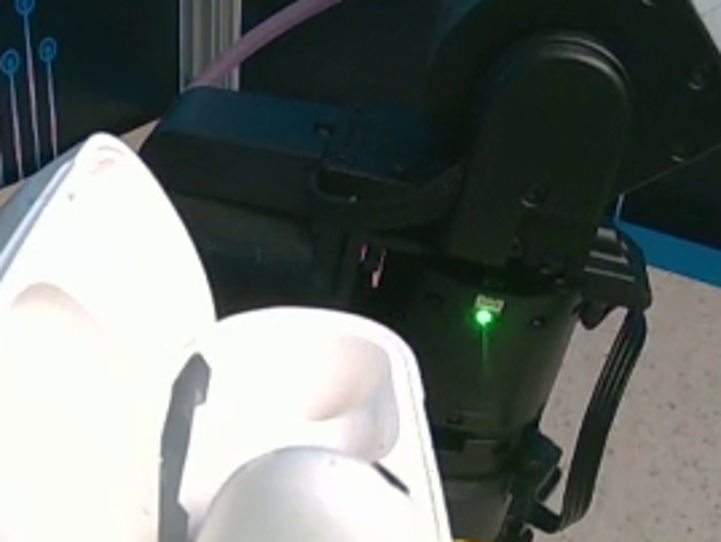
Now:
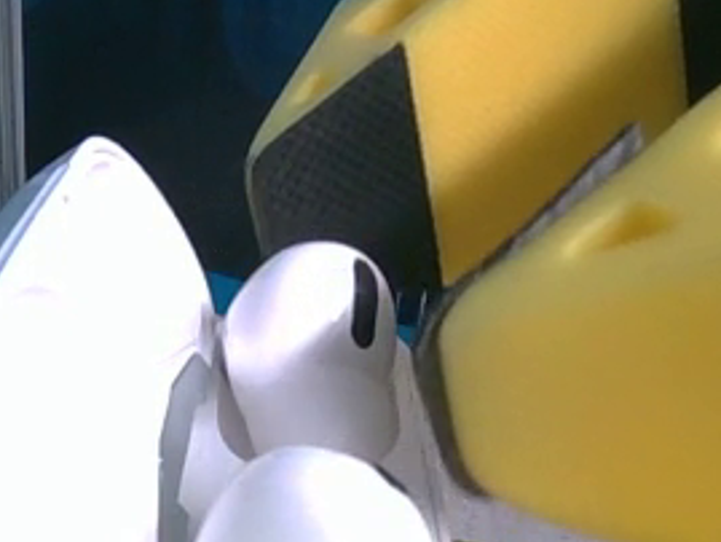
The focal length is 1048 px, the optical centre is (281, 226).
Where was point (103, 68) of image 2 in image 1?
out of view
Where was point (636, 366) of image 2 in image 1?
out of view
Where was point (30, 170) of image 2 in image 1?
[244, 57]
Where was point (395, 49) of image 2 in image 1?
moved
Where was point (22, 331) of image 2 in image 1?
on the gripper
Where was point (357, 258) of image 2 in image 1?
moved
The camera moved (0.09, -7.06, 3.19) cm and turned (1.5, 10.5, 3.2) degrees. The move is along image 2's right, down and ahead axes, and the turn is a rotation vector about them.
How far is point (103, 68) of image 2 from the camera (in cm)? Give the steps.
In image 1: out of view, so can't triangulate
Depth by eye ≈ 79.1 cm
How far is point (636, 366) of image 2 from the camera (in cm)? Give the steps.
In image 1: out of view, so can't triangulate
Depth by eye ≈ 6.1 cm
